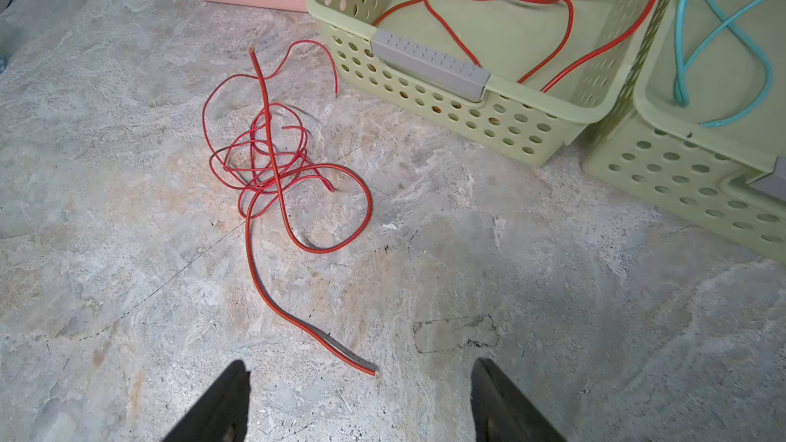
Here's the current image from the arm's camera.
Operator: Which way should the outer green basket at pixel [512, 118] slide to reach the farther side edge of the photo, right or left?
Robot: Left.
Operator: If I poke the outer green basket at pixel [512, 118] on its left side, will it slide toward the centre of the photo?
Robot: No.
